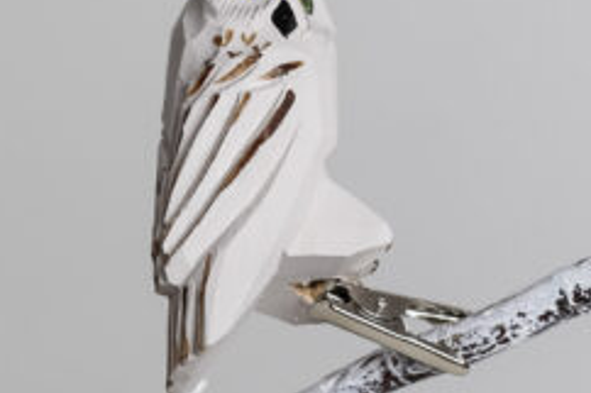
Teleop here, how wide is the metal clip near (384, 318) so I can set the jaws?
Answer:
12 millimeters
how long the metal clip near (384, 318) is?
Options: 89 millimeters | 43 millimeters | 374 millimeters | 182 millimeters
Answer:
43 millimeters
